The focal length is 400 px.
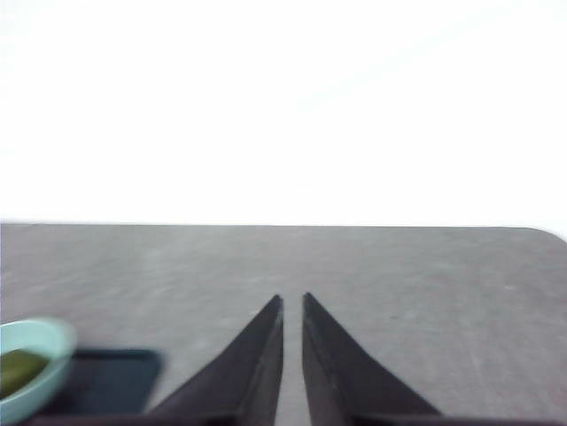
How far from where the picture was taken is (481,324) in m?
0.543

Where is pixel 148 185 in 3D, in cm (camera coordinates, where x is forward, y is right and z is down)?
(78.5, -27.9, -5.1)

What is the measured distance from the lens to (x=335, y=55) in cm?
68.4

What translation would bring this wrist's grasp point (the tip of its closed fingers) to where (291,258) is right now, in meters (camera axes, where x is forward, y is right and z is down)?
(0.571, 0.001, 0.052)

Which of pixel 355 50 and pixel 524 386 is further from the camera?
pixel 355 50

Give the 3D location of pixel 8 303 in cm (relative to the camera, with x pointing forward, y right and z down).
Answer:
(56.1, -39.5, 12.9)

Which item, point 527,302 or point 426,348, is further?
point 527,302

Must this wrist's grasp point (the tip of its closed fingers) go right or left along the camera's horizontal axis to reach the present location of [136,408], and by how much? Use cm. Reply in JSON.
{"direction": "left", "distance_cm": 15.4}

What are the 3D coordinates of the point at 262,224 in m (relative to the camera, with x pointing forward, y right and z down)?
(0.816, -0.057, 0.025)

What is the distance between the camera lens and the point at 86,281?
2.023 feet

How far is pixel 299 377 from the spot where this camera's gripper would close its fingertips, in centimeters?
36.3

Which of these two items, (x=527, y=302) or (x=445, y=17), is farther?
(x=445, y=17)

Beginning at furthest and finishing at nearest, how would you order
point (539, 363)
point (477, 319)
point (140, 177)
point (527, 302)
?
point (140, 177), point (527, 302), point (477, 319), point (539, 363)

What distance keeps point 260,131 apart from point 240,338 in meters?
0.670

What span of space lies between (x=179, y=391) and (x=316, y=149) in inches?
27.44

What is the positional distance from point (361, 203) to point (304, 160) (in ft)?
0.477

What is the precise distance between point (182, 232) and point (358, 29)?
48.4cm

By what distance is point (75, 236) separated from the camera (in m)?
0.754

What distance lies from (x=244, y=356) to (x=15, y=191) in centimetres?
88.3

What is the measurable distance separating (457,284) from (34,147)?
791 millimetres

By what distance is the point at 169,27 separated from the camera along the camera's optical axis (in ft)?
2.202

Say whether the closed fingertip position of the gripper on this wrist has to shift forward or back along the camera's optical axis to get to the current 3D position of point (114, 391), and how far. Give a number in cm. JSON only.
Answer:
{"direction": "forward", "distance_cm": 29.8}

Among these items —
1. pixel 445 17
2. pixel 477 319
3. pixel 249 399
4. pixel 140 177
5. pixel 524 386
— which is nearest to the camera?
pixel 249 399

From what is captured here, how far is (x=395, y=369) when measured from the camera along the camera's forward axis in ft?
1.522

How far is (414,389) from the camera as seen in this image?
439mm

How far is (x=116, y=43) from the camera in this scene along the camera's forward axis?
0.682 m

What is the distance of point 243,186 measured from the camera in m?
0.783
